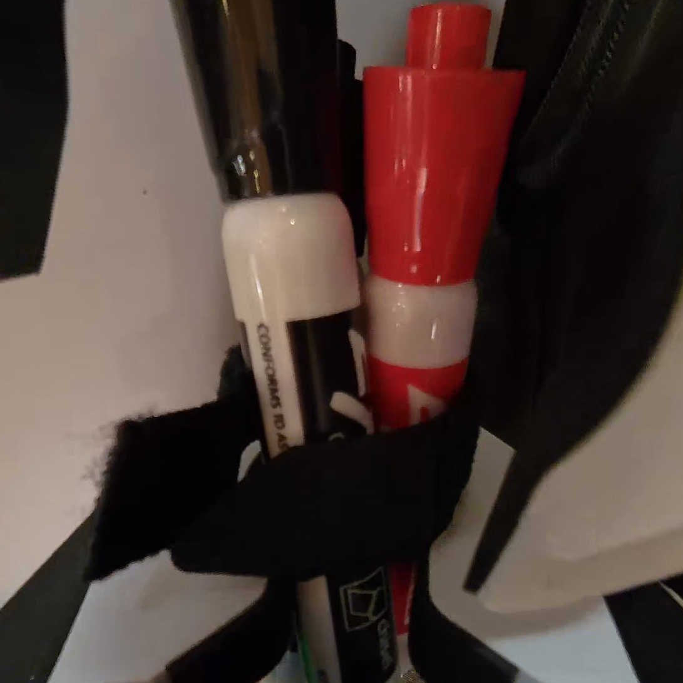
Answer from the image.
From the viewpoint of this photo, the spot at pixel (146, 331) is 14.9 cm away.
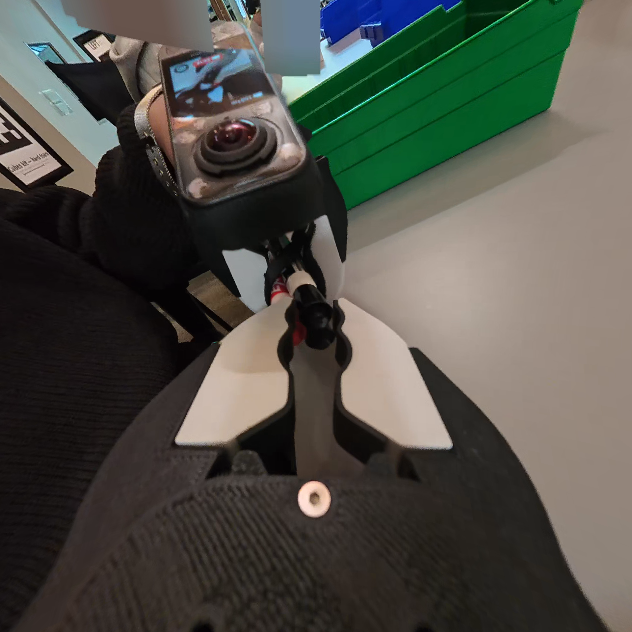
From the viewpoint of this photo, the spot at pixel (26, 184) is 68.3 cm away.
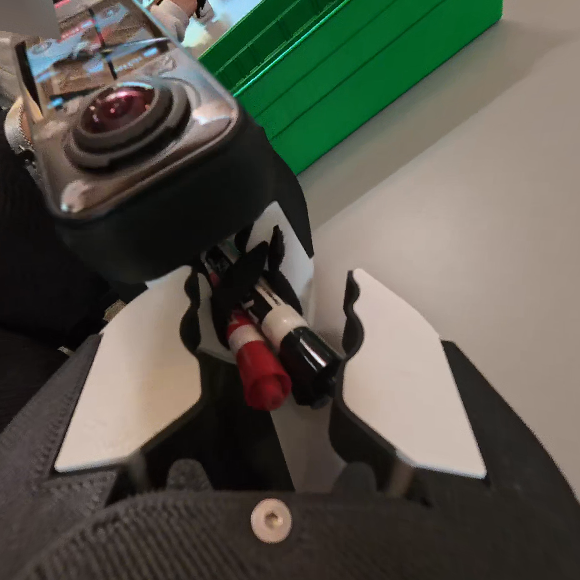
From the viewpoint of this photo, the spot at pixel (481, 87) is 28.3 cm away.
